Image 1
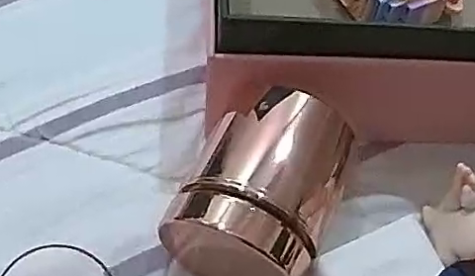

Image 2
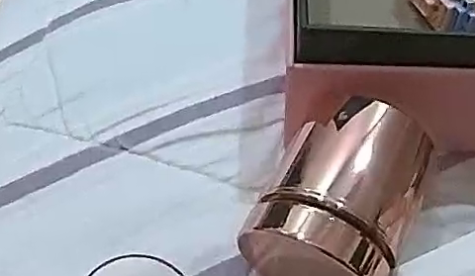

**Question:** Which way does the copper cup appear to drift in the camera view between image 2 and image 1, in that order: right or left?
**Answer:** left

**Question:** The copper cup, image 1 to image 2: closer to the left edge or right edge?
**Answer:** right edge

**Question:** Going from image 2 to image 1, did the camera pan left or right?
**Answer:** right

